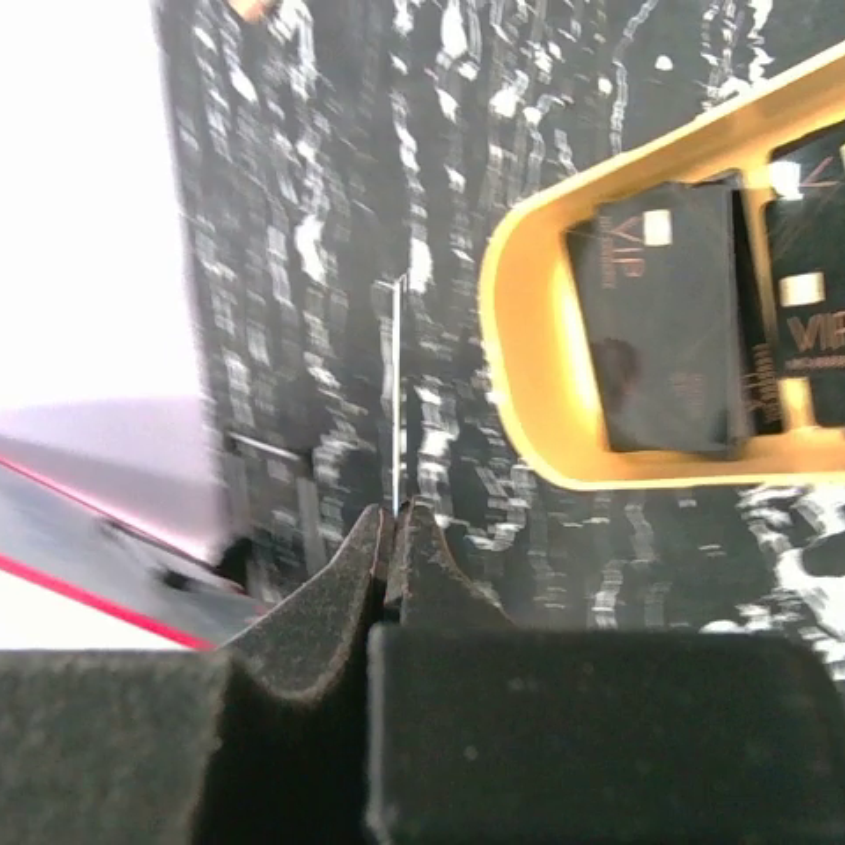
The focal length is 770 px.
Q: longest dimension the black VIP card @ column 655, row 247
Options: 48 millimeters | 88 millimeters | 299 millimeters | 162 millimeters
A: 88 millimeters
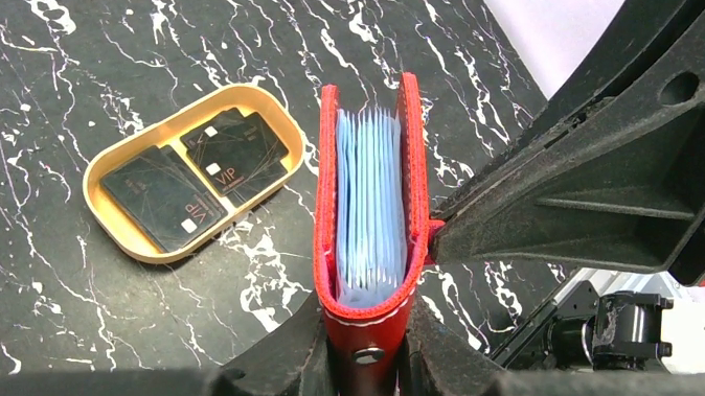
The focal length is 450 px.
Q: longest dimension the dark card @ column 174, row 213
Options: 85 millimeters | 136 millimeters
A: 85 millimeters
